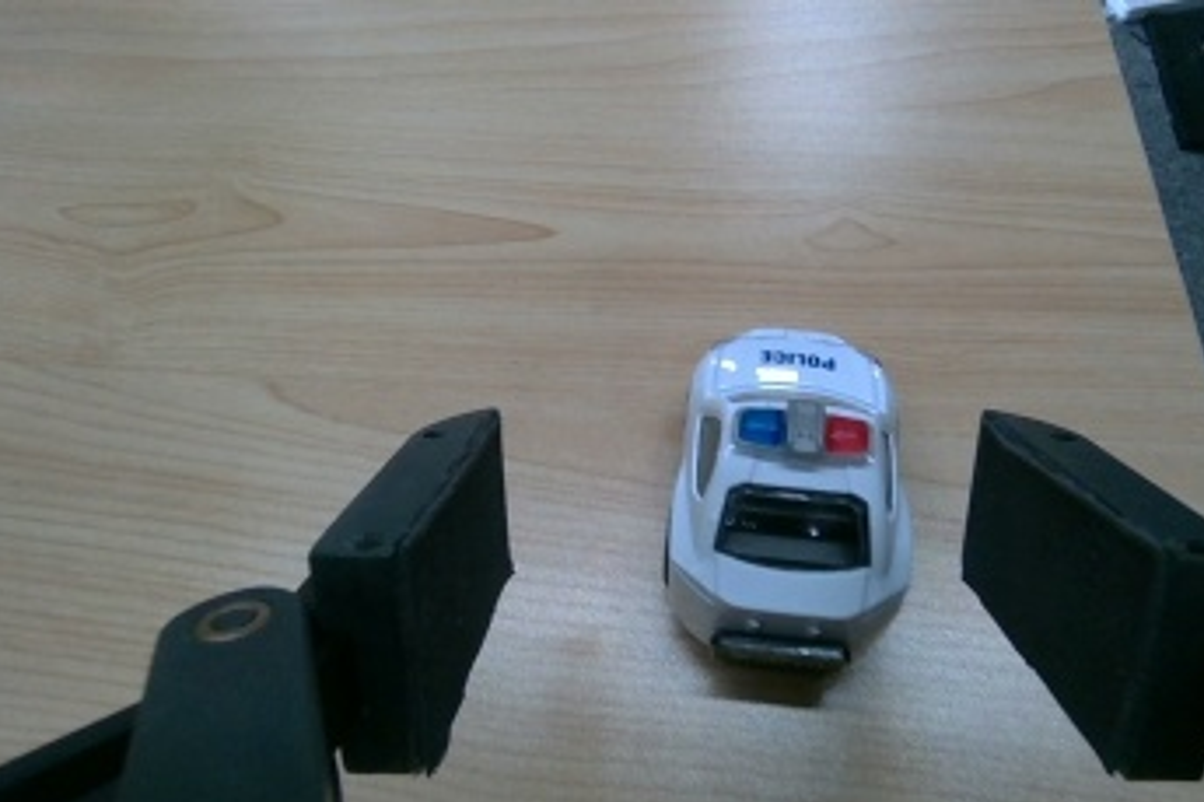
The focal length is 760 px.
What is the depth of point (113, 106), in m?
0.223
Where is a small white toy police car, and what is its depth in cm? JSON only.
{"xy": [789, 569], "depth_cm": 11.9}
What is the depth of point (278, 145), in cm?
21.2
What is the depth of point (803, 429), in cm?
11.8
